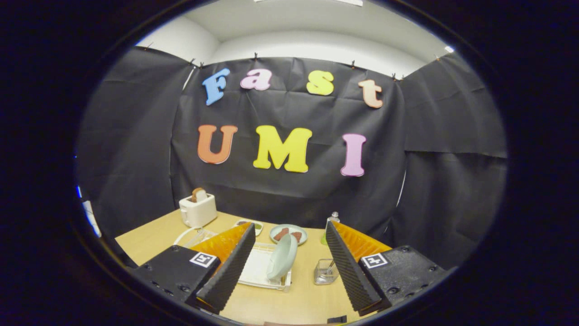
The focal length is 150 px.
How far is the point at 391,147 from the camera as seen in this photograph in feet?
2.805

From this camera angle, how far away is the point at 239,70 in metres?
0.828

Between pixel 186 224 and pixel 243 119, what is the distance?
2.676ft

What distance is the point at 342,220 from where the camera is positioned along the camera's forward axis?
90.7 centimetres

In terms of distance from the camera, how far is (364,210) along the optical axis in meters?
0.892

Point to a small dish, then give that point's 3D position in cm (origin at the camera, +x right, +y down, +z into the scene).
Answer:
[258, 229], at (-18.9, 39.1, 70.9)

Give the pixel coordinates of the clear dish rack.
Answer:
(261, 271)

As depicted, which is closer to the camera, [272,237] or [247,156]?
[272,237]

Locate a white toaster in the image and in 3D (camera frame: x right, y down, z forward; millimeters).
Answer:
(197,210), at (-479, 251, 582)

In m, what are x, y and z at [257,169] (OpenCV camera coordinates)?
(-0.229, 0.018, 0.898)

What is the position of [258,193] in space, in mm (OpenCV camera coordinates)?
(-225, 192, 905)

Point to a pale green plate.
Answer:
(284,256)

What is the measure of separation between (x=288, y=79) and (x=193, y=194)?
40.44 inches

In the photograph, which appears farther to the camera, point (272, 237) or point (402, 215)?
point (402, 215)

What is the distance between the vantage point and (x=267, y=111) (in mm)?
865

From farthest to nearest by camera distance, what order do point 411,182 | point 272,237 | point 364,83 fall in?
point 364,83 → point 411,182 → point 272,237

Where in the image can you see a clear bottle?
(335,218)

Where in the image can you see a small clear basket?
(325,271)

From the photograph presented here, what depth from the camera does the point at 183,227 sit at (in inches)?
21.40

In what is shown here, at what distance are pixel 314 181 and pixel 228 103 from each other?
853 mm

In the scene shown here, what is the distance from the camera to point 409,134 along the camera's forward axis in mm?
780

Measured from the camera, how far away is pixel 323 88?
2.788ft

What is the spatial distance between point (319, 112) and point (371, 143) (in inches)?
16.31
